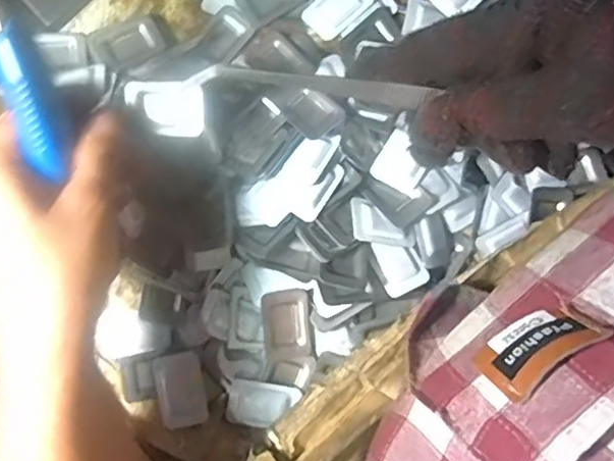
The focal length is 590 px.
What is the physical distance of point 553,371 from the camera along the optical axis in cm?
22.8

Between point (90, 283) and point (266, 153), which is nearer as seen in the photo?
point (90, 283)

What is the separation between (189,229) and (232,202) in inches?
1.12

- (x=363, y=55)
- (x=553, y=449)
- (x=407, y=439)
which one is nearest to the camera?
(x=553, y=449)

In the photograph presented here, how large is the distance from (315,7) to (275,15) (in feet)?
0.082

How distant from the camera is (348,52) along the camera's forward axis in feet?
1.166

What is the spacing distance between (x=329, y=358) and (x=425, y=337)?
0.207 ft

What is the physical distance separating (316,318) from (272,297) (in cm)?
2.7

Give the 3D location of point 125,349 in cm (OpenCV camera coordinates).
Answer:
(-10.5, 6.7, 33.7)

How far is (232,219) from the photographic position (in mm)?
327

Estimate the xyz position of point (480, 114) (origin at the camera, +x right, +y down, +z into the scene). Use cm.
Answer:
(7.5, -5.2, 27.3)

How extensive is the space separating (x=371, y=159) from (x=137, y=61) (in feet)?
0.494

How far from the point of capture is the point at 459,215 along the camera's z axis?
36.5 cm

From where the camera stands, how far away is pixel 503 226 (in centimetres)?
36.5

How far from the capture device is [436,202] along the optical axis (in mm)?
347

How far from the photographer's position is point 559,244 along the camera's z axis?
294 millimetres

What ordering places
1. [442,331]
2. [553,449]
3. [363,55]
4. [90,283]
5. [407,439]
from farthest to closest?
[363,55] → [442,331] → [407,439] → [90,283] → [553,449]

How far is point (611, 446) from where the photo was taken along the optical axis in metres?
0.211

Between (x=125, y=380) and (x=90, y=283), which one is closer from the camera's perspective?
(x=90, y=283)

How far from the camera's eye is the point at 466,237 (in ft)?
1.212

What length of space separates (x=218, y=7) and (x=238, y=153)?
10.0cm

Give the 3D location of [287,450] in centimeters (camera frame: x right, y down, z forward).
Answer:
(-1.2, 11.0, 31.2)

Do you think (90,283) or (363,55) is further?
(363,55)
